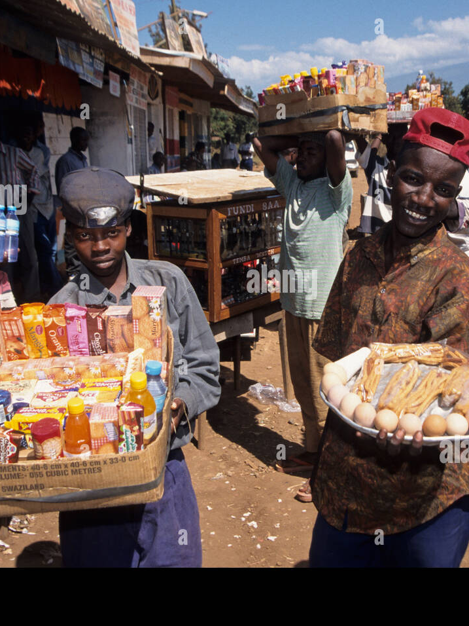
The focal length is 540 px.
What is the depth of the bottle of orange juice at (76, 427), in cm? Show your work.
Edges: (77, 396), (78, 457)
Real size ≈ 18.7 cm
Apparent size = sqrt((78 - 77)^2 + (457 - 396)^2) = 61 px
Distance from the camera = focal length * real size / apparent size = 540 * 18.7 / 61 = 165.5 cm
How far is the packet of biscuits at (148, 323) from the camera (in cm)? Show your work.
Edges: (148, 285), (148, 359)
Real size ≈ 26.9 cm
Apparent size = 359 - 285 = 74 px
Distance from the camera = focal length * real size / apparent size = 540 * 26.9 / 74 = 196.3 cm
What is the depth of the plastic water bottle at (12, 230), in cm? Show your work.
Edges: (12, 205), (11, 263)
Real size ≈ 34.3 cm
Apparent size = sqrt((12 - 11)^2 + (263 - 205)^2) = 58 px
Distance from the camera = focal length * real size / apparent size = 540 * 34.3 / 58 = 319.3 cm
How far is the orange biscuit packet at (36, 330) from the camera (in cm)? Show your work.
Edges: (32, 303), (37, 358)
Real size ≈ 20.3 cm
Apparent size = sqrt((37 - 32)^2 + (358 - 303)^2) = 55 px
Distance from the camera = focal length * real size / apparent size = 540 * 20.3 / 55 = 199.3 cm
